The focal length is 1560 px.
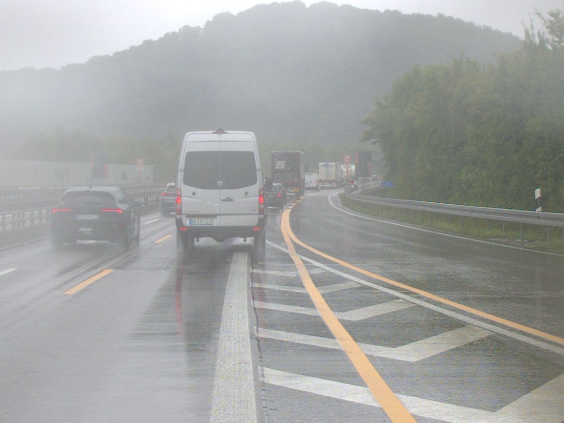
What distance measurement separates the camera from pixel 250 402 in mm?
10855

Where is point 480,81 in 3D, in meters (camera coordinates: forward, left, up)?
(69.61, -8.83, 5.74)

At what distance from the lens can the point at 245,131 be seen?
33427 millimetres

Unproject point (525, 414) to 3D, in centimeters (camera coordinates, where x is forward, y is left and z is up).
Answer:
(1032, -160, -132)

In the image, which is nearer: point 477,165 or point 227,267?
point 227,267

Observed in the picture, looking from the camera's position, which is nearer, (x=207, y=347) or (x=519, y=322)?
(x=519, y=322)

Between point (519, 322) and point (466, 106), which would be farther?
point (466, 106)

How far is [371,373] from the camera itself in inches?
500

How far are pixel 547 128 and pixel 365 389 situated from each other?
39.2 meters

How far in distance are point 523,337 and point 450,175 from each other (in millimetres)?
60860

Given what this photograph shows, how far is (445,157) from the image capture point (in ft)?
261

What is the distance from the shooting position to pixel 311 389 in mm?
11720

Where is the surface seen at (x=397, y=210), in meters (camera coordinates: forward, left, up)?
(70.05, -5.18, 0.06)

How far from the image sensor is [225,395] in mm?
11158

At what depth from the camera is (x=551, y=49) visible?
5537 cm

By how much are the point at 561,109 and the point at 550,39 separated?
3.25m

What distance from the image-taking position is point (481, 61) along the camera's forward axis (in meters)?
75.9

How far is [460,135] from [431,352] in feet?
196

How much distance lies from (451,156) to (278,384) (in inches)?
2689

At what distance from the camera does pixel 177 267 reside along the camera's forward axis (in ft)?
109

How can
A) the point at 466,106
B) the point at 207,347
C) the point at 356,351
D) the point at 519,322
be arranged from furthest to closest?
1. the point at 466,106
2. the point at 207,347
3. the point at 519,322
4. the point at 356,351

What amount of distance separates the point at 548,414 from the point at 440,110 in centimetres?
6608

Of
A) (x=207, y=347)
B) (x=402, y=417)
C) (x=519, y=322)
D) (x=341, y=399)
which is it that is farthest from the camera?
(x=207, y=347)
